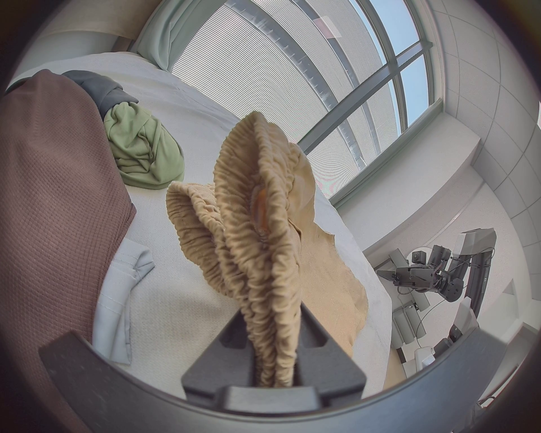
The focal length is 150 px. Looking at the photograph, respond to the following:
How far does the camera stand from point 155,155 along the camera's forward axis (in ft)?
0.414

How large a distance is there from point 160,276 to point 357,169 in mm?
2268

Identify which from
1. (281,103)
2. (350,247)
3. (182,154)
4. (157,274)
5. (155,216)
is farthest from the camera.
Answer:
(281,103)

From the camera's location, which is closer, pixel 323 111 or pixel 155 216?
pixel 155 216

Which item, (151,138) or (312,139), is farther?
(312,139)

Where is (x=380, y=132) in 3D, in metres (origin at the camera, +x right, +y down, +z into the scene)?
(1.420, -1.083, 1.441)

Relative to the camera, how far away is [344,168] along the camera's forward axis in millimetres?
1718

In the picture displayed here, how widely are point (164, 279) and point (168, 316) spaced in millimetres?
29

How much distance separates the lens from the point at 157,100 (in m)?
0.224

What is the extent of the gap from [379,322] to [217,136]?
0.794 metres

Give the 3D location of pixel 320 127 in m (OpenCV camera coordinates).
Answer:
(0.494, -0.875, 1.256)

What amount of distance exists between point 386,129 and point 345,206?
122.8 centimetres

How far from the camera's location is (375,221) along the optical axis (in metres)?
1.702

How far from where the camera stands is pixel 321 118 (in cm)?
124.3

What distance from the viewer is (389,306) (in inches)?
25.42

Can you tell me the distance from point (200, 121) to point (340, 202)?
204.0cm

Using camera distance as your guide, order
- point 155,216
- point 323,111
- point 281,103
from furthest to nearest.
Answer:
point 323,111
point 281,103
point 155,216

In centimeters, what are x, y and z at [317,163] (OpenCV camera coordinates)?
(52.9, -60.6, 154.7)

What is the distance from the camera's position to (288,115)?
112.8 cm

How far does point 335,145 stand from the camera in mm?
1421

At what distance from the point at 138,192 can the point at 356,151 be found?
2.039m

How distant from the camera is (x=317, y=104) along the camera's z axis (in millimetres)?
1107
